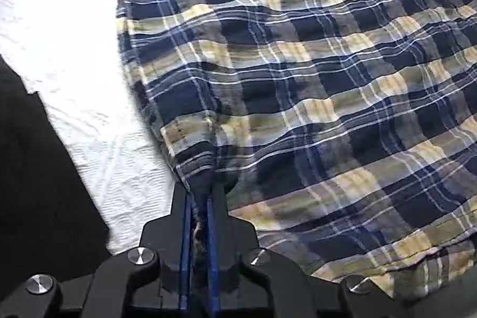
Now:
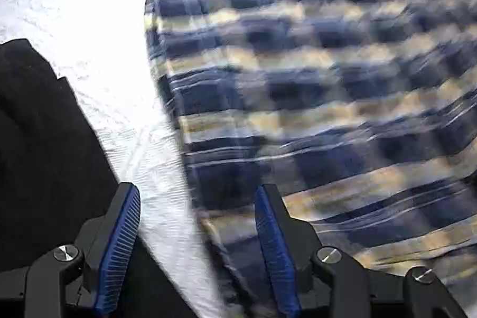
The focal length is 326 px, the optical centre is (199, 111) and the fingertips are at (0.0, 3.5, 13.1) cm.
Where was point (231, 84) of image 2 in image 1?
[205, 82]
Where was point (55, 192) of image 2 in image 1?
[29, 213]
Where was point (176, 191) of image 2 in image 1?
[150, 205]
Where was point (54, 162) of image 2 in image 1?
[27, 183]
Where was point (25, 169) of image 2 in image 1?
out of view
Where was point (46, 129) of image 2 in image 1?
[18, 149]
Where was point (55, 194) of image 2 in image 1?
[29, 216]
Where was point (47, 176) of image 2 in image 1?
[21, 198]
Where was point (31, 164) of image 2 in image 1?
[5, 186]
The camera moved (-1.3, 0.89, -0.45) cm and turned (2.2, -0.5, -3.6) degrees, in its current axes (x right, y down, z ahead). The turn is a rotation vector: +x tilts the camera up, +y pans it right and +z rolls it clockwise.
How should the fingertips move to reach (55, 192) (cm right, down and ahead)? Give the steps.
Match in image 1: (29, 213)
Lens distortion: too large to triangulate
Depth ~ 12.1 cm
Right of the camera ~ -5.9 cm
Down from the camera ~ 3.3 cm
Offset = (right, down, depth) - fingertips = (-5.9, 3.3, 12.1) - (0.0, 3.5, 13.1) = (-5.9, -0.2, -1.0) cm
Between the fingers? no
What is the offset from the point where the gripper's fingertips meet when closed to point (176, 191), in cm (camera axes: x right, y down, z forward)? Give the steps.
Match in image 1: (150, 205)
Lens distortion: small
Without the rotation = (150, 205) rotated by (-2.2, 0.5, 3.6) degrees = (146, 215)
Shift in x = 146 - 176 = -30 px
Pixels from centre = 146 - 199 = -53 px
Depth = (focal length * move right - pixels from centre * move ahead) / shift = (326 * (-1.3) - (-53) * (-0.45)) / (-30) = (-423.8 - 23.85) / (-30) = -447.65 / (-30) = 14.9 cm
Right of the camera = (x - centre x) * depth / focal length = (176 - 199) * 14.9 / 326 = -1.1 cm
Down from the camera = (y - centre y) * depth / focal length = (191 - 111) * 14.9 / 326 = 3.7 cm
Offset = (right, down, depth) - fingertips = (-1.1, 3.7, 14.9) - (0.0, 3.5, 13.1) = (-1.1, 0.2, 1.8) cm
Between the fingers? no
